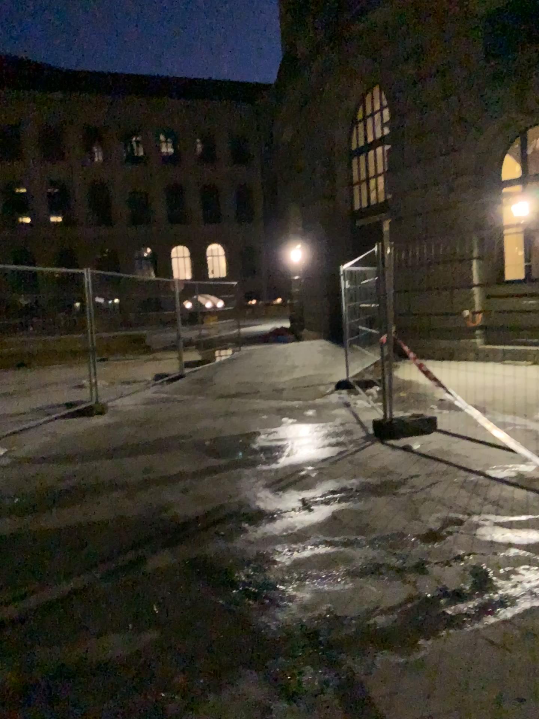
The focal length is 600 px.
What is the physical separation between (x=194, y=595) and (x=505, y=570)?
5.14 feet

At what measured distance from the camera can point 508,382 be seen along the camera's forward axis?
15.7 feet

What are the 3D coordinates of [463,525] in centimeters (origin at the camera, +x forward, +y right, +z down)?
(361, 117, 105)

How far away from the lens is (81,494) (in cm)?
447

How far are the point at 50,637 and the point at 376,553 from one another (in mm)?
1691

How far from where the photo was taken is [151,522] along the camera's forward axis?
3.89 m

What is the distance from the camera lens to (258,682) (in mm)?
2242

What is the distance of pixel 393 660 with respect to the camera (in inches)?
91.9

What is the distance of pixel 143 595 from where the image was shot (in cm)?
293

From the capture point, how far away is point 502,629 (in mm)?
2508

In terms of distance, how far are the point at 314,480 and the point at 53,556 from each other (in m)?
1.98

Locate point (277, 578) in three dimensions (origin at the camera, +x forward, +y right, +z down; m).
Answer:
(3.05, 0.05, 1.16)

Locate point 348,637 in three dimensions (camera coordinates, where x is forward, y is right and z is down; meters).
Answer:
(2.50, 0.33, 1.19)

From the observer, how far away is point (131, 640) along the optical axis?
2.53 metres

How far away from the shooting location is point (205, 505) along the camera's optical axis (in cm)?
418
